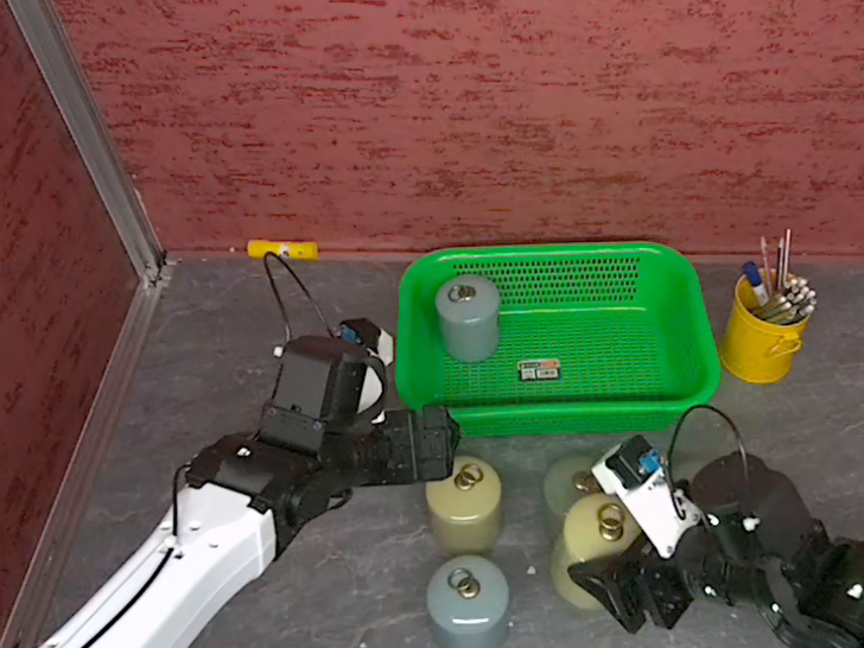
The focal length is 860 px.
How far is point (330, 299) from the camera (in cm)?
119.3
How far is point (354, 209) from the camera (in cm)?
120.9
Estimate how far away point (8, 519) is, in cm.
95.5
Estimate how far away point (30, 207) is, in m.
0.981
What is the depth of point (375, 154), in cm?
113.2
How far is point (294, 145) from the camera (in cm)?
112.5
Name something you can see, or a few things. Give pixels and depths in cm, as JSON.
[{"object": "yellow metal pencil bucket", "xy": [760, 349], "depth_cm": 104.8}]
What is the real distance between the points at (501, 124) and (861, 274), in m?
0.558
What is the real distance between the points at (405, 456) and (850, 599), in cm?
36.9
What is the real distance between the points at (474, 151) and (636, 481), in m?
0.601
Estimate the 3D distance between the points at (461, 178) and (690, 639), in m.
0.650
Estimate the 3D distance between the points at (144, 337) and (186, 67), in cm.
36.7
